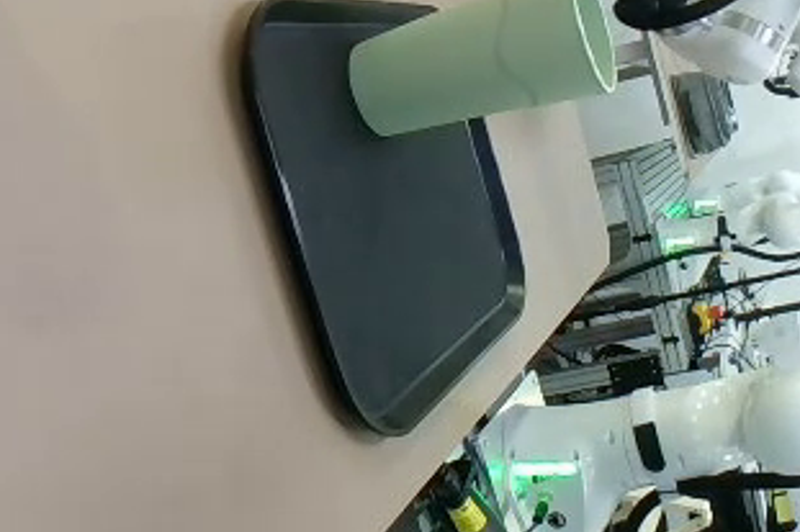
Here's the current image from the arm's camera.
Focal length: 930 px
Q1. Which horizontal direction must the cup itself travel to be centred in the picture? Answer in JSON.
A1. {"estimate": "left"}

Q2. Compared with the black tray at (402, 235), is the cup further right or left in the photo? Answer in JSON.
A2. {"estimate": "right"}

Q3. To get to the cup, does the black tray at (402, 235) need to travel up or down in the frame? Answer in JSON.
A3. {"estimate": "up"}

